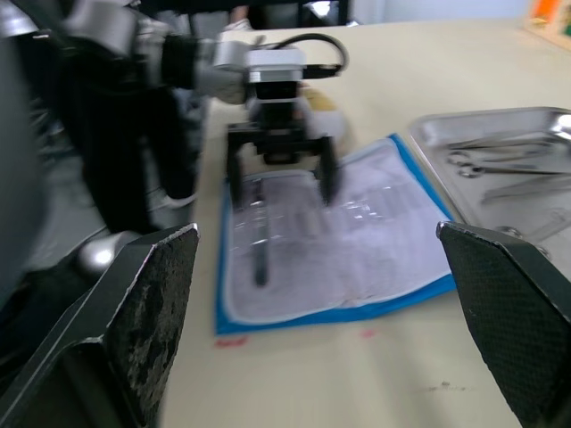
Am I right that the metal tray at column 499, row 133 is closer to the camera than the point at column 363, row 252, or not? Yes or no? No
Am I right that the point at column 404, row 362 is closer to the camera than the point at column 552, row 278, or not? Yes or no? No
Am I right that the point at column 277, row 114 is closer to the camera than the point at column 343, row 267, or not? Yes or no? No
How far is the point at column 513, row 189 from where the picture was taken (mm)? Along the camera's viewing axis, the point at column 513, row 189 is 324 millimeters out.
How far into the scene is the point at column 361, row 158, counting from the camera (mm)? Relative to the camera, the point at column 361, row 158 sits at a depth of 354 millimeters.
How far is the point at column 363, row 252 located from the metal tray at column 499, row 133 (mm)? The point at column 363, row 252 and the metal tray at column 499, row 133 are 245 millimeters apart.
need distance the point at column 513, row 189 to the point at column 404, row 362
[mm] The estimated distance from the point at column 404, row 362 to the point at column 513, row 189 is 212 millimeters.
